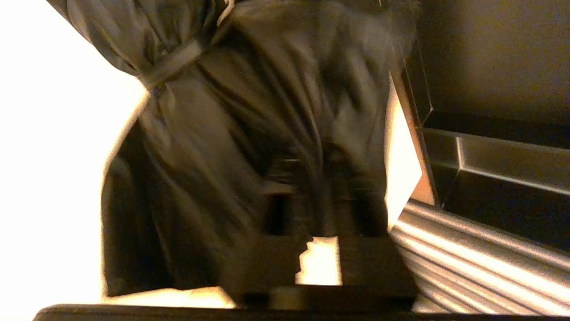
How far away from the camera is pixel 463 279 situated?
1.929ft

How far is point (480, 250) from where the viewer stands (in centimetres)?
57.5

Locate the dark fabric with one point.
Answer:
[222,111]

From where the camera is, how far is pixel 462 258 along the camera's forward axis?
58.8 centimetres
